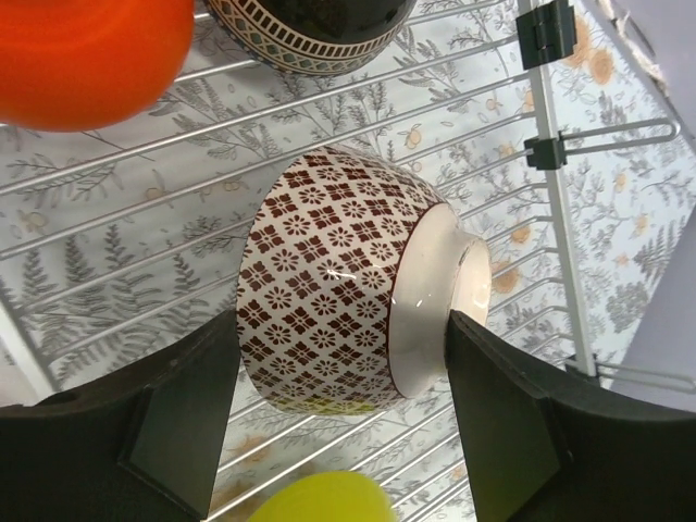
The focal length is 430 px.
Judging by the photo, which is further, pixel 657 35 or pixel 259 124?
pixel 657 35

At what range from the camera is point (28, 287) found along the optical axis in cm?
21.4

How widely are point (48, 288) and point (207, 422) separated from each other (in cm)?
16.2

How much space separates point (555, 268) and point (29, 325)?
38.4cm

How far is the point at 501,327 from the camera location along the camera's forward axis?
36.1cm

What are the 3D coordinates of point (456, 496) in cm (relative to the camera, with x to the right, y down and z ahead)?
(9.4, 20.1, 36.9)

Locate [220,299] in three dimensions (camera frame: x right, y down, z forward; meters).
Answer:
(-0.077, 0.020, 0.257)

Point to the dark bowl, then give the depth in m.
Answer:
(310, 26), 0.174 m

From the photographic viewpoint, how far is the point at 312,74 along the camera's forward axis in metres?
0.206

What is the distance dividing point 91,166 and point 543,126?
25.8 centimetres

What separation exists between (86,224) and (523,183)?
1.014ft

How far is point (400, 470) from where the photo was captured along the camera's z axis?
33.7 centimetres

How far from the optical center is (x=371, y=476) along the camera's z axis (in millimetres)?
326

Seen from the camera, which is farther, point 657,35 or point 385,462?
point 657,35

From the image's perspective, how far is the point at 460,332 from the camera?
12.9cm

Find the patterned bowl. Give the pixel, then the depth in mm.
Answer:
[338,262], 124 mm

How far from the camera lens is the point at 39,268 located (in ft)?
0.704

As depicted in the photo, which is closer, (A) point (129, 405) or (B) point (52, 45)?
(A) point (129, 405)

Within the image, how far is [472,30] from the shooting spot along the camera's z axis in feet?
0.997
